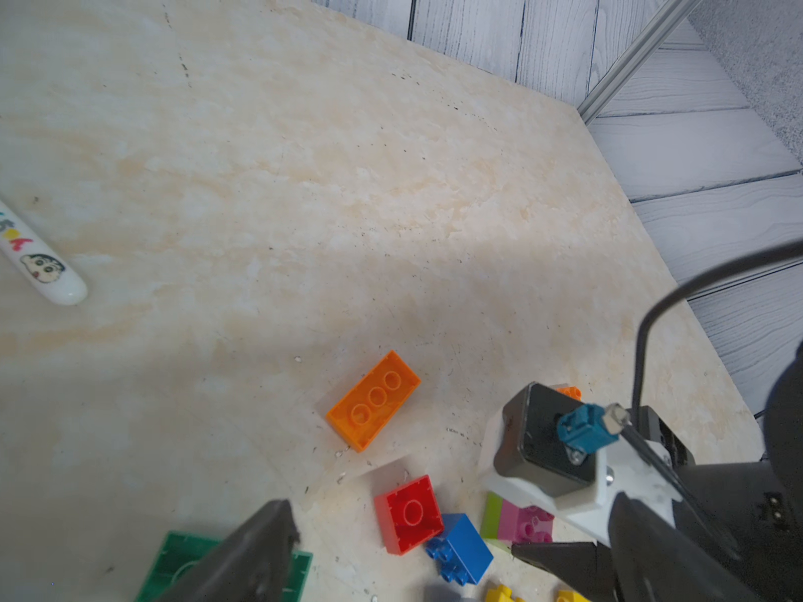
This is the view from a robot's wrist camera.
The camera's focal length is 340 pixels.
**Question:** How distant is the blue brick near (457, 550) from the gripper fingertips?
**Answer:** 127mm

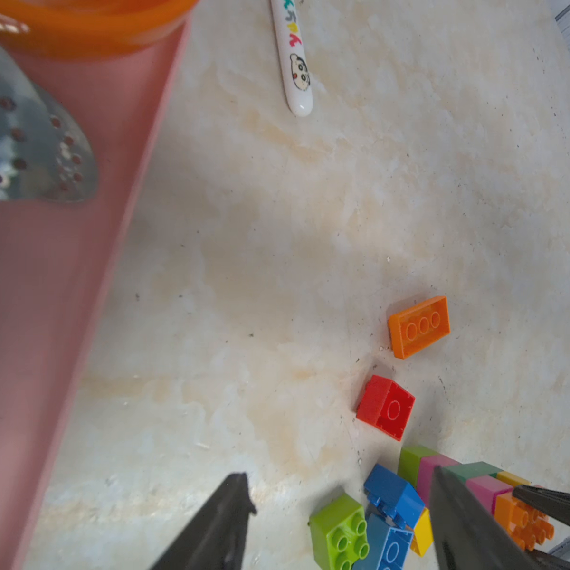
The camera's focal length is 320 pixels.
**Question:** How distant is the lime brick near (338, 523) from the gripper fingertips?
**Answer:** 131mm

